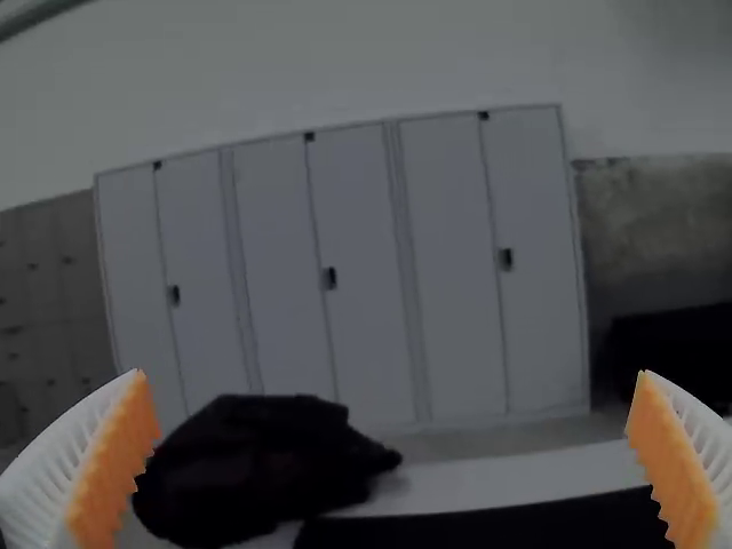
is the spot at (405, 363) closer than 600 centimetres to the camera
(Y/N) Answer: Y
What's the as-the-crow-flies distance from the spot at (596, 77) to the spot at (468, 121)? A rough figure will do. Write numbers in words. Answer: seventy-one centimetres
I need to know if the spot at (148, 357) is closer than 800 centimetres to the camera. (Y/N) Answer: Y
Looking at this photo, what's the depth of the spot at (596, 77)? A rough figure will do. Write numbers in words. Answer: two hundred eighty-five centimetres
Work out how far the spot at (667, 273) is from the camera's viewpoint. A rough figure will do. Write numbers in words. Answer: three hundred twenty-six centimetres
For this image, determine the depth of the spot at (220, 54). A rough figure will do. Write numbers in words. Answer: two hundred eighty-eight centimetres
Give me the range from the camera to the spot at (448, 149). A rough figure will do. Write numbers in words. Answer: two hundred ninety-three centimetres
